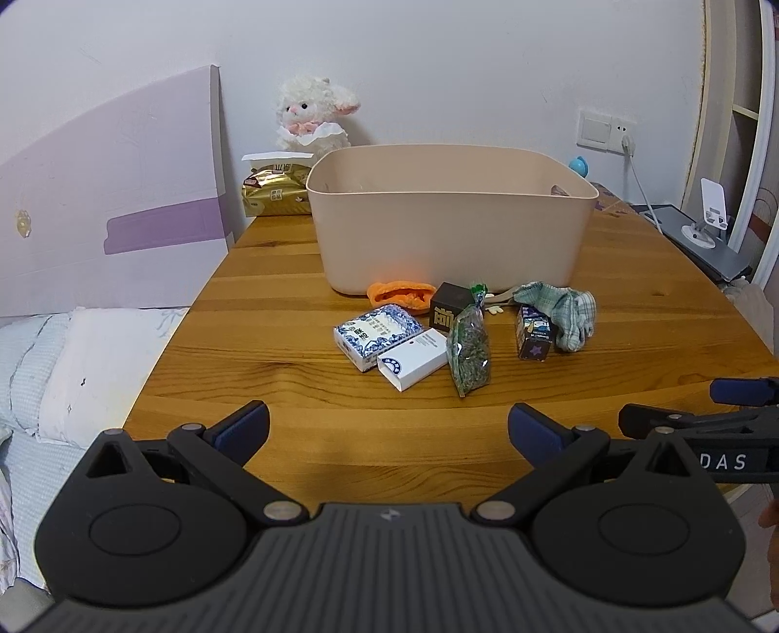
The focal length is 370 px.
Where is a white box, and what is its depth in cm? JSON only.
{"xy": [414, 358], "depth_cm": 28.5}
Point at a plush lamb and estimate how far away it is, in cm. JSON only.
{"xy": [317, 112], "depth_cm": 56.2}
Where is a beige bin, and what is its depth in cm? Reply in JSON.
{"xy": [448, 219], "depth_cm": 31.1}
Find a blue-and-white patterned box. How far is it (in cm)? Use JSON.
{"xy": [378, 334], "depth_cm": 29.8}
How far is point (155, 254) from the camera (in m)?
0.710
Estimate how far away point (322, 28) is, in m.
0.537
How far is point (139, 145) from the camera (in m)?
0.588
